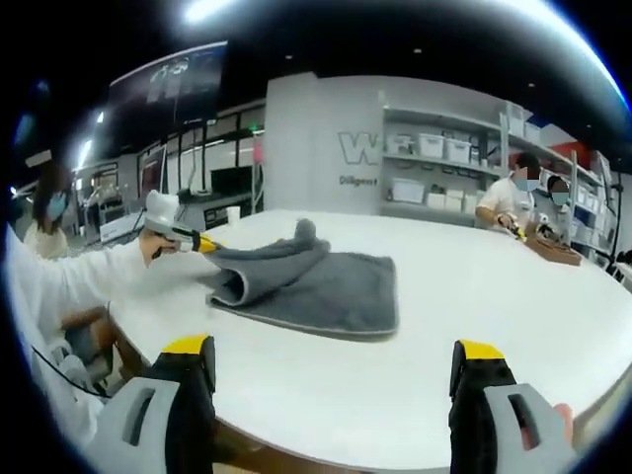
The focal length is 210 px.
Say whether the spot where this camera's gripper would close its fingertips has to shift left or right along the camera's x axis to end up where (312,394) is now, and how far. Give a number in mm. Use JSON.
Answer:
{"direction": "left", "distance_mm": 28}

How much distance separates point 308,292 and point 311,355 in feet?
0.50

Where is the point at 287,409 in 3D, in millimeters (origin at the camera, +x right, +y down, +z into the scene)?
(-43, 177, 173)

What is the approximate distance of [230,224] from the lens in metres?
0.93

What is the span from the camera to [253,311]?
333mm

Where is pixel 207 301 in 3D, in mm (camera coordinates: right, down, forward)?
(-236, 110, 355)

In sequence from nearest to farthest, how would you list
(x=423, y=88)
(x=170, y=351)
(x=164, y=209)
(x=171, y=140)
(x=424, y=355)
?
1. (x=170, y=351)
2. (x=424, y=355)
3. (x=164, y=209)
4. (x=423, y=88)
5. (x=171, y=140)

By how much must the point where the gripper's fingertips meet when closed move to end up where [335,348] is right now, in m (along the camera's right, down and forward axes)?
(0.000, 0.089, 0.144)

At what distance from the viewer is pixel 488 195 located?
1.15 m

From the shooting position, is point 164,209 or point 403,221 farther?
point 403,221

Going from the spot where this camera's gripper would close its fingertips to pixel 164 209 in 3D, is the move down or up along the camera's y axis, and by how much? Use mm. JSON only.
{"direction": "up", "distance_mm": 126}

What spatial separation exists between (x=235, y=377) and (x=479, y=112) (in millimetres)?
3590

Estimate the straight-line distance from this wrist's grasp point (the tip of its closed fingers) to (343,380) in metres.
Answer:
0.14

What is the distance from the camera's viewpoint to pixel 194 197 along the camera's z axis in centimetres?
248.4

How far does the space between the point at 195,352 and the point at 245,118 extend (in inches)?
165.78

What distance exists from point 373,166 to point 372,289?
2.59 m

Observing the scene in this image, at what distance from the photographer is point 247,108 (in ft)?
9.77

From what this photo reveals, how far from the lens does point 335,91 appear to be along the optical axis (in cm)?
240.2

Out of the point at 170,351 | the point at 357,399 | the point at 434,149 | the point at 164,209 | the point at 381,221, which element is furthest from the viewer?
the point at 434,149

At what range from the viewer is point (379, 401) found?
184mm

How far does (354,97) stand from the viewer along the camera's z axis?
7.846 feet

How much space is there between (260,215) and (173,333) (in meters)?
0.97

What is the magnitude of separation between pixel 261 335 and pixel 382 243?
0.56 m

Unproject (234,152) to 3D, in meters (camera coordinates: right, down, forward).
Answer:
(-1.788, -1.803, 3.453)

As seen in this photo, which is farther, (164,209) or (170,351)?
(164,209)

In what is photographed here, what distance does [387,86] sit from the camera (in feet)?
7.31
